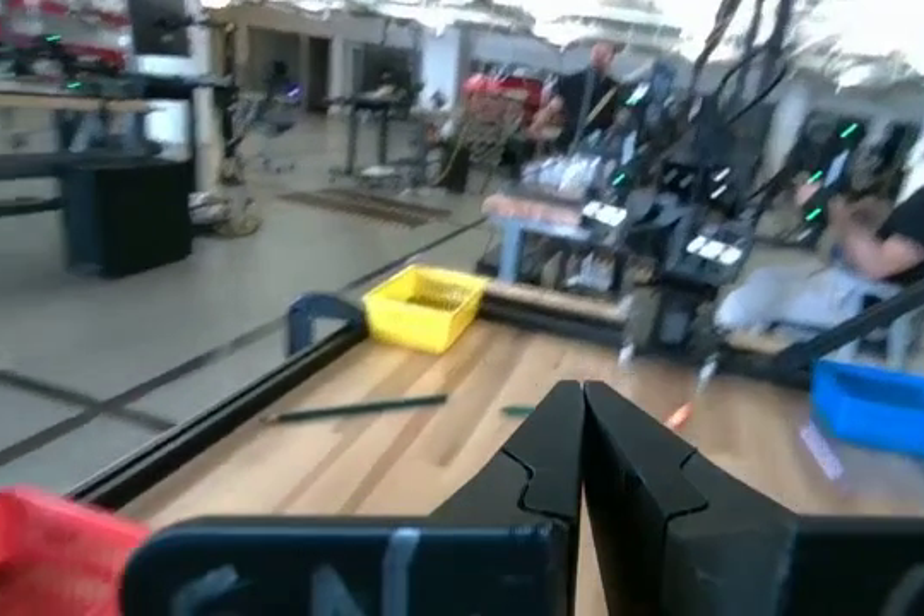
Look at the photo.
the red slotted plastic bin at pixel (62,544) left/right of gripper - left
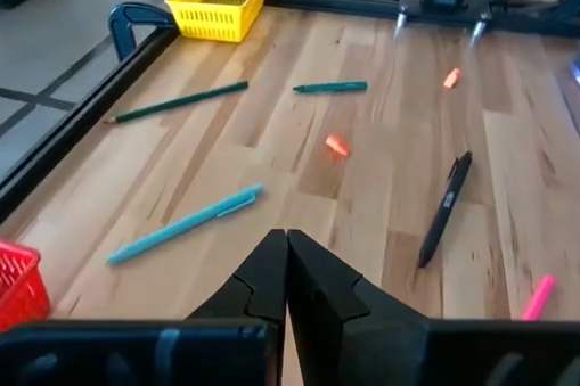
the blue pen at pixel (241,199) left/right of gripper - left
